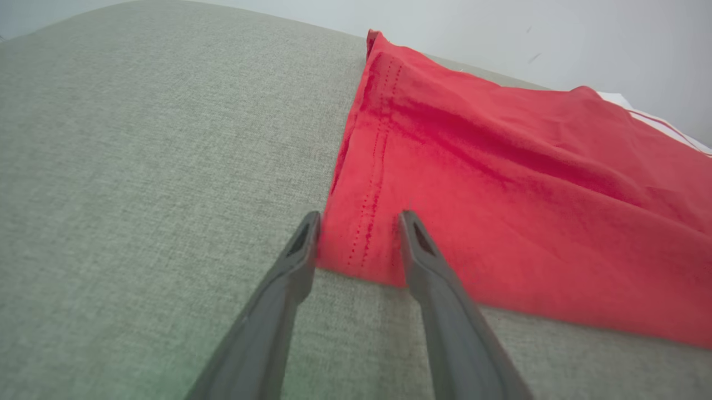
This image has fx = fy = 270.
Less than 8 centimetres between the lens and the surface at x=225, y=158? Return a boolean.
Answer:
False
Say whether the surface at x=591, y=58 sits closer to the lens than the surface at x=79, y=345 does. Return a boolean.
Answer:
False
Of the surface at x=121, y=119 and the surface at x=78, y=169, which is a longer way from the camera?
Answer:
The surface at x=121, y=119
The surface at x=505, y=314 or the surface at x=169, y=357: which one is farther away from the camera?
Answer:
The surface at x=505, y=314
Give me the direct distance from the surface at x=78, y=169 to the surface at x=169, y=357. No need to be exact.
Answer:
10 centimetres
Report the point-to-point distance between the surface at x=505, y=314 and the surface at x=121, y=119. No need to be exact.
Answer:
21 centimetres
